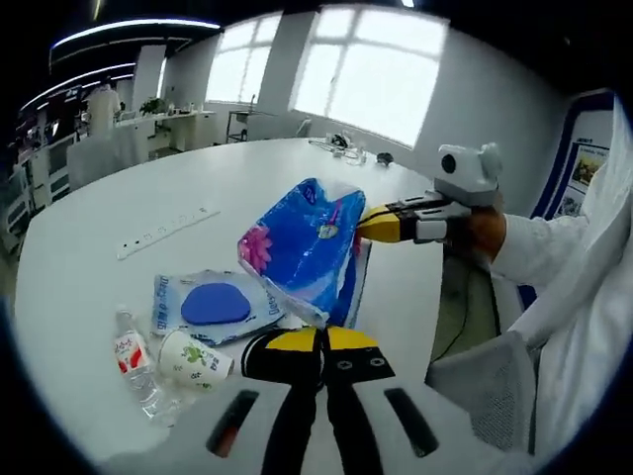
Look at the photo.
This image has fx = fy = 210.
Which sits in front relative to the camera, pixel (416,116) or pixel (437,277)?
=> For pixel (416,116) versus pixel (437,277), closer to the camera is pixel (437,277).
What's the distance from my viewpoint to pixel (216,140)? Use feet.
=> The range from the camera to pixel (216,140) is 9.5 feet.
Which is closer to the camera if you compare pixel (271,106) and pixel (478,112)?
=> For pixel (271,106) versus pixel (478,112), closer to the camera is pixel (478,112).
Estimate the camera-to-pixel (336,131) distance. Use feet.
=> Measured from the camera, pixel (336,131) is 7.5 feet away.
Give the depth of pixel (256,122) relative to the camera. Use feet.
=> Pixel (256,122) is at a depth of 4.3 feet.
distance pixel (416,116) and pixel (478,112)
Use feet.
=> The vector from pixel (416,116) to pixel (478,112) has a length of 2.3 feet.
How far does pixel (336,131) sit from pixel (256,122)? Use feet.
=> The vector from pixel (256,122) to pixel (336,131) has a length of 4.1 feet.
